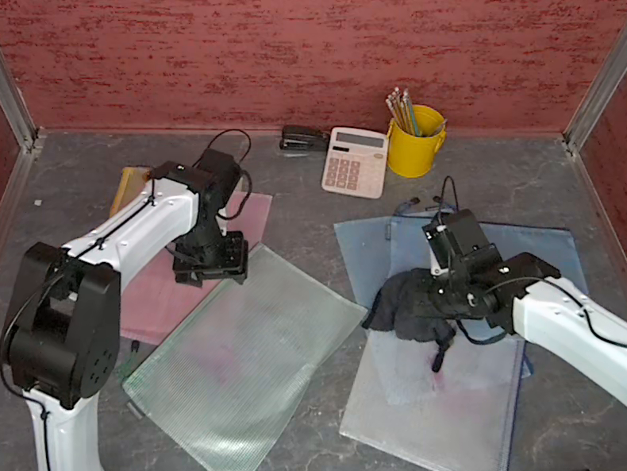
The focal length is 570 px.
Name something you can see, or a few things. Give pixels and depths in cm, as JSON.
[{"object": "black stapler", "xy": [294, 140], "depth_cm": 120.5}, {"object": "pencils in mug", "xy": [400, 104], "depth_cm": 105.6}, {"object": "yellow mug", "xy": [411, 153], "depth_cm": 112.3}]
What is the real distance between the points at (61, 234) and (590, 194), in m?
1.07
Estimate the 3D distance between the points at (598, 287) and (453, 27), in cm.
52.7
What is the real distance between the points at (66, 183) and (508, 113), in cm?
92.3
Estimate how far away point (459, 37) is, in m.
1.07
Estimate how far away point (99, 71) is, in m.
1.14
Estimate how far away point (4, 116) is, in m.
1.19
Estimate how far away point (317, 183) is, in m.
1.14
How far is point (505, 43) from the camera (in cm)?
107.9
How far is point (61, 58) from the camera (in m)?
1.12
